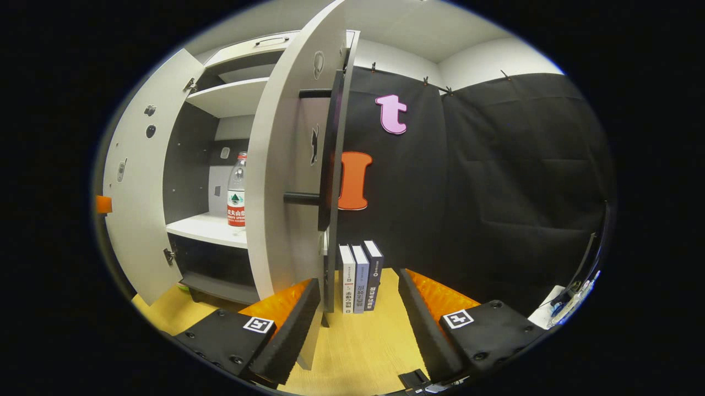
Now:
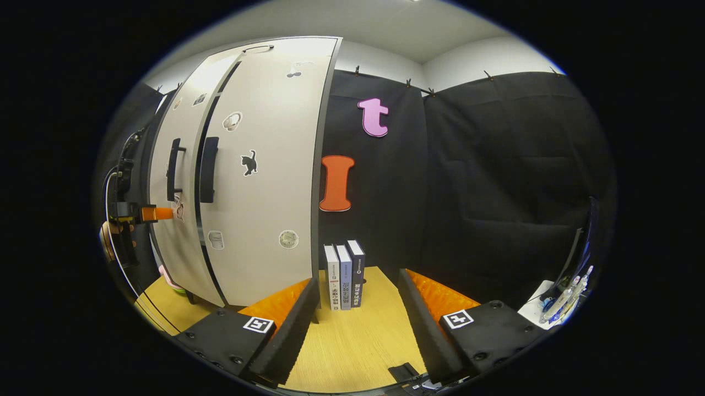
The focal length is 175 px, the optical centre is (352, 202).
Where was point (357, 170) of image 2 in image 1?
[375, 167]
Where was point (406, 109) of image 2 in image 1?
[425, 107]
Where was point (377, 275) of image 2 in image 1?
[392, 277]
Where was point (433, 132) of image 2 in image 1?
[452, 131]
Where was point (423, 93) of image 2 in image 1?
[441, 92]
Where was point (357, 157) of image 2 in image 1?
[375, 154]
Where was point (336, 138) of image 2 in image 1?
[353, 134]
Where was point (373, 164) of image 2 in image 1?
[391, 162]
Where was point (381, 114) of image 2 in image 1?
[399, 111]
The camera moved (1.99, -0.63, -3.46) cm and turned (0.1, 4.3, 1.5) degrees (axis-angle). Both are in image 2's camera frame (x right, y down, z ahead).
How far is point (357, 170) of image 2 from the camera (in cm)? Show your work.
Match in image 1: (375, 167)
Lens distortion: small
With the camera's turn undone = (375, 167) rotated by (-0.1, -4.3, -1.5) degrees = (361, 167)
Parallax in x = 361 - 357 = 4 px, too small to triangulate
Depth: about 92.8 cm
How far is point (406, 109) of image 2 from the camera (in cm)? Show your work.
Match in image 1: (425, 107)
Lens distortion: too large to triangulate
Depth: about 100.2 cm
